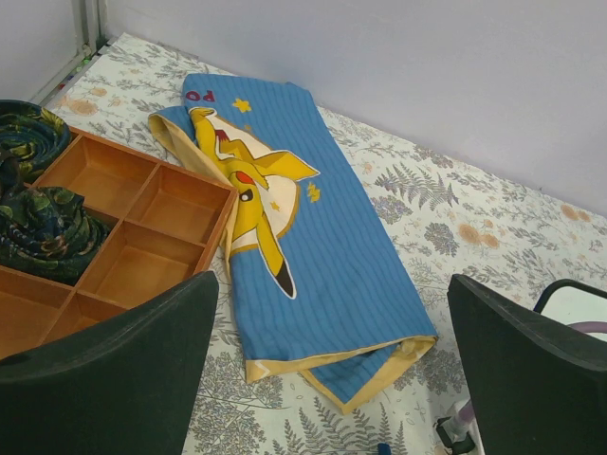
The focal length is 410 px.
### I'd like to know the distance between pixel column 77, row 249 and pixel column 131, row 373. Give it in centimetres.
About 32.0 cm, straight-line.

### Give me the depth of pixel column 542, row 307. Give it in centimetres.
I'd estimate 33.3 cm.

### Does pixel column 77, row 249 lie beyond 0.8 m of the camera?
No.

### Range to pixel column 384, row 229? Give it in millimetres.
Estimated at 555 mm.

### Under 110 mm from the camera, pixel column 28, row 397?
Yes.

